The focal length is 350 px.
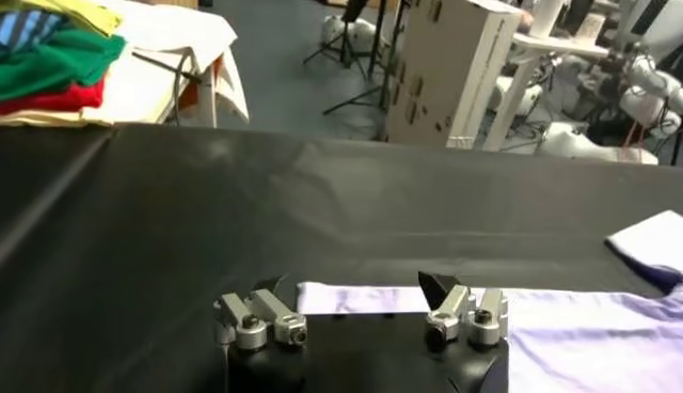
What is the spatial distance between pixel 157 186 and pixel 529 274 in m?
0.355

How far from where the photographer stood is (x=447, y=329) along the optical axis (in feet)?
0.508

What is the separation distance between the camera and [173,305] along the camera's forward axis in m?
0.242

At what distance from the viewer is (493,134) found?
1.524m

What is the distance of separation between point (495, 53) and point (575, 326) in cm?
104.3

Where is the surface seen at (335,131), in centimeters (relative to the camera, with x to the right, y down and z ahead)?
(-3.7, -39.9, 214.3)

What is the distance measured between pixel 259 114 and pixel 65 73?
1850mm

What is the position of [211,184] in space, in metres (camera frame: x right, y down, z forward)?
(-0.128, -0.013, 0.346)

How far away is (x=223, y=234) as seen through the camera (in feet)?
0.982

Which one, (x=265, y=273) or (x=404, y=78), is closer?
(x=265, y=273)

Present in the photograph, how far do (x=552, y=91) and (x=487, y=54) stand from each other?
2.857 metres

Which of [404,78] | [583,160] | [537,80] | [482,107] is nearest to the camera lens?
[583,160]

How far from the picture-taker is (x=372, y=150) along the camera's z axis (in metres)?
0.441

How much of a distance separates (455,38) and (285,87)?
1597mm

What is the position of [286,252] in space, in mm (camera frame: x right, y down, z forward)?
(-46, 46, 294)

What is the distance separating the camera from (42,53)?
1.185 feet

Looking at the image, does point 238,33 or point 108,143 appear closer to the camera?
point 108,143

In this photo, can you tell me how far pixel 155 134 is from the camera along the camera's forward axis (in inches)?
15.71

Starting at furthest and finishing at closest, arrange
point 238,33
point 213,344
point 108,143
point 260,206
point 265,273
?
point 238,33 > point 108,143 > point 260,206 > point 265,273 > point 213,344

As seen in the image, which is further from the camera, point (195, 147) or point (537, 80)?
point (537, 80)

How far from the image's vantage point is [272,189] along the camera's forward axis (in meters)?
0.354

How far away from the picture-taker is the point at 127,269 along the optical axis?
259 mm

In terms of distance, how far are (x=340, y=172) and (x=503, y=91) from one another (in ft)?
8.501
